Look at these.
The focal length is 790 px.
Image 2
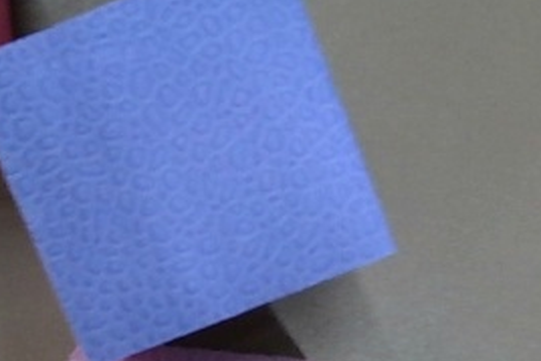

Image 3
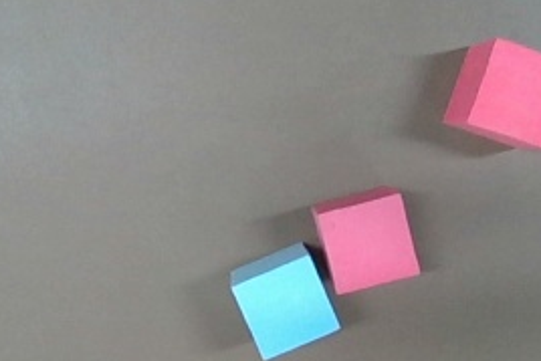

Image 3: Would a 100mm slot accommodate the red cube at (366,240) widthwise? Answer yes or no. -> yes
